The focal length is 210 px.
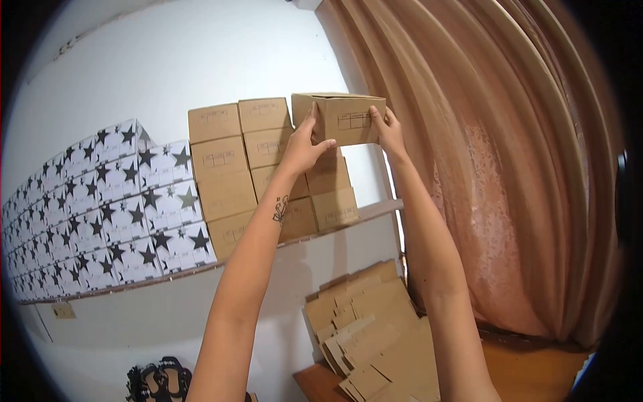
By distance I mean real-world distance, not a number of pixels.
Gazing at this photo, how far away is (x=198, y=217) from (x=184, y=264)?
0.122 metres

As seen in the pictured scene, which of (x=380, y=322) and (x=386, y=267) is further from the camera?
(x=386, y=267)

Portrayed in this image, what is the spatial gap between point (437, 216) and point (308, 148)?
232 millimetres

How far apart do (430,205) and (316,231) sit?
0.337 m

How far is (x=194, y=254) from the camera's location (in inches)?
16.52

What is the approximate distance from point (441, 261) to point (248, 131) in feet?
1.657

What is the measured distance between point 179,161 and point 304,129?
12.42 inches

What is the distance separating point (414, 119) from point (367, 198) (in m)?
0.444

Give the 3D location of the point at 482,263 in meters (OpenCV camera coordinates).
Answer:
(0.619, 0.229, 0.558)

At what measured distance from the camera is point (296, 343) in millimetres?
785

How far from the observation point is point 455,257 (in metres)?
0.221

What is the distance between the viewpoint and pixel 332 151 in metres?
0.604

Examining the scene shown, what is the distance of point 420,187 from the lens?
0.980 ft

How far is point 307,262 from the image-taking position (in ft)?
2.786

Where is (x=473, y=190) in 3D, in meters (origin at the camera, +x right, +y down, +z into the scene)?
(0.551, -0.041, 0.568)

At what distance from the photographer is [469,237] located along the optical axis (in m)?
0.600

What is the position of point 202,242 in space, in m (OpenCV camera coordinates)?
(-0.267, 0.095, 0.431)

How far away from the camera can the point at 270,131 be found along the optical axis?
1.689 feet

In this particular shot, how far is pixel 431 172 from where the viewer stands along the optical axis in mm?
753
